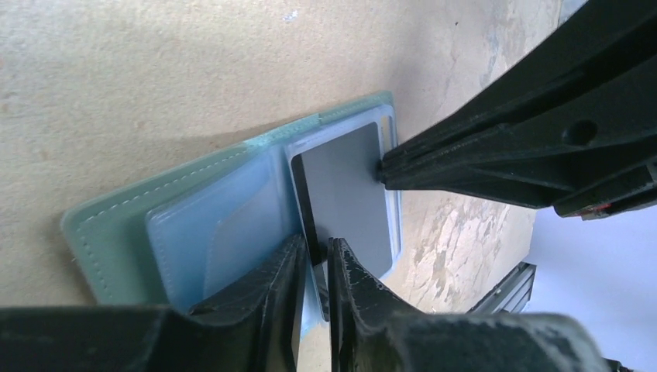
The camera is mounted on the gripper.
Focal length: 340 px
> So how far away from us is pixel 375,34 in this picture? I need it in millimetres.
Roughly 175 mm from the viewpoint.
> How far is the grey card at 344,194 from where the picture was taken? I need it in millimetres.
166 mm or so.
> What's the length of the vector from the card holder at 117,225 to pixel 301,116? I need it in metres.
It's about 0.082 m.
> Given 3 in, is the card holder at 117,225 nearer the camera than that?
no
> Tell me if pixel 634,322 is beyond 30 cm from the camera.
yes
